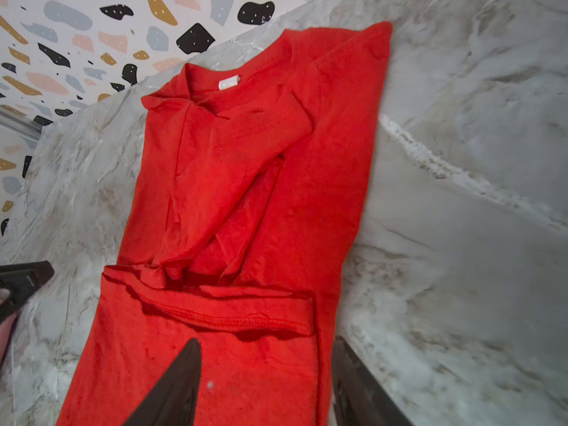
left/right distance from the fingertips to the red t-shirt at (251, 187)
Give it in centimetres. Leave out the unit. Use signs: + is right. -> -1.1
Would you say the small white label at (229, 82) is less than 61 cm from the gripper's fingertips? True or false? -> true
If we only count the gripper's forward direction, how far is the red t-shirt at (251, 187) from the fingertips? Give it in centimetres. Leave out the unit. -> 14.3
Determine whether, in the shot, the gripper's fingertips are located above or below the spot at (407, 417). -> above
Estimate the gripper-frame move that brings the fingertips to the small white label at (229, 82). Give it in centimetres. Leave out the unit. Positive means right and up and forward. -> [-3.8, 8.8, 24.5]
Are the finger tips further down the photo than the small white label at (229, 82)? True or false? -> true
